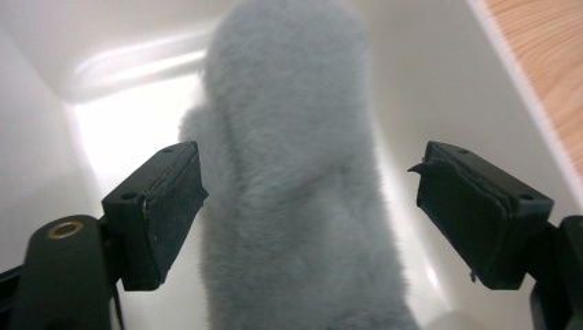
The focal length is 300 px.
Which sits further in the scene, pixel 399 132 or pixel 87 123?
pixel 399 132

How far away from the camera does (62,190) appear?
0.160 metres

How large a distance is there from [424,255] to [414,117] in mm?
96

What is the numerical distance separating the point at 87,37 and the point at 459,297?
0.289 meters

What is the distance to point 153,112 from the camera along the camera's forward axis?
0.604ft

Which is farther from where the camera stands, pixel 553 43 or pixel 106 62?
pixel 553 43

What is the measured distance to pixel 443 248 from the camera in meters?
0.201

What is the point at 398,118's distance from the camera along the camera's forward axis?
219 millimetres

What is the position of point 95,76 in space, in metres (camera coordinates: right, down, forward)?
(-0.118, -0.054, 0.179)

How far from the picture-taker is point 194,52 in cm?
19.7

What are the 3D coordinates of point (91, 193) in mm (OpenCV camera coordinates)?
(-110, 15, 163)

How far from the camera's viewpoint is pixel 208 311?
167mm

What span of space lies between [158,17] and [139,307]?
0.563 feet

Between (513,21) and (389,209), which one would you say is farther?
(513,21)

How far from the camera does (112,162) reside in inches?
6.77

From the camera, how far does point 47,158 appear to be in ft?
0.520

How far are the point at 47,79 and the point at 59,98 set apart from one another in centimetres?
1.2
